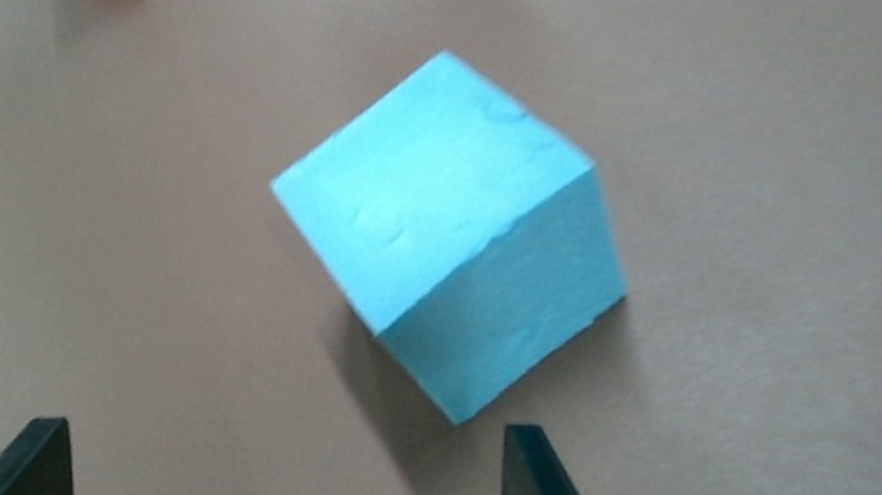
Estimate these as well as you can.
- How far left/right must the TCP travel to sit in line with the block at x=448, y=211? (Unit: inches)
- Roughly 1.4 inches right.
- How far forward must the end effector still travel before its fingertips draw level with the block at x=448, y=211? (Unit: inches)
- 0.4 inches along the approach axis.
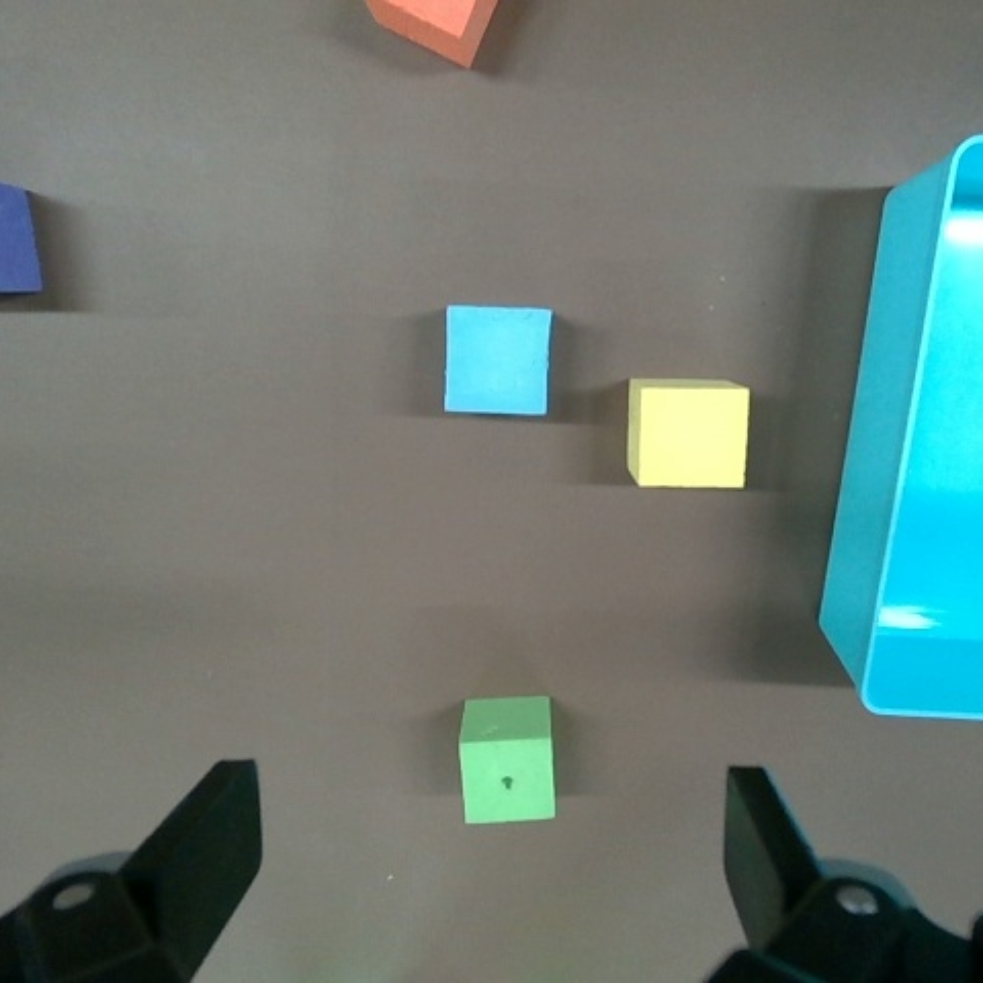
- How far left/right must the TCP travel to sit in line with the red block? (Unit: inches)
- Roughly 1.6 inches left.
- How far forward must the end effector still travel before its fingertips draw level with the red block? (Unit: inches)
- 11.6 inches along the approach axis.
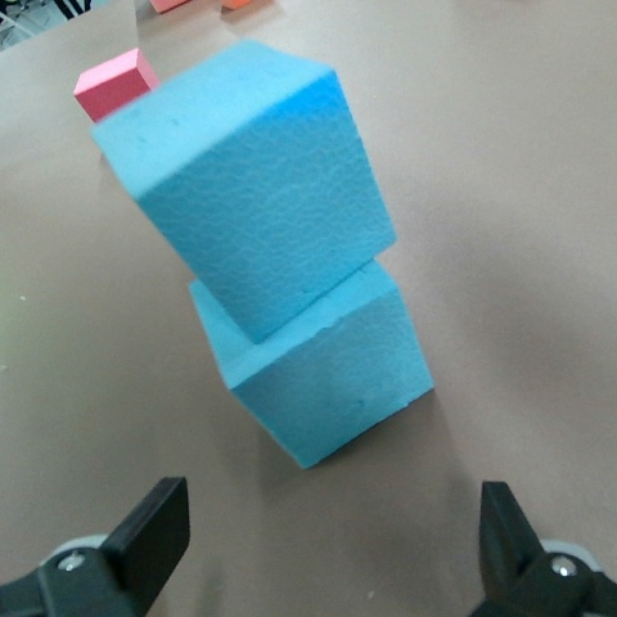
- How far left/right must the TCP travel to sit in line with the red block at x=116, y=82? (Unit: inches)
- Roughly 7.9 inches left.
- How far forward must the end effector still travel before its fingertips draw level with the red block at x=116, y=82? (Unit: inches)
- 10.9 inches along the approach axis.
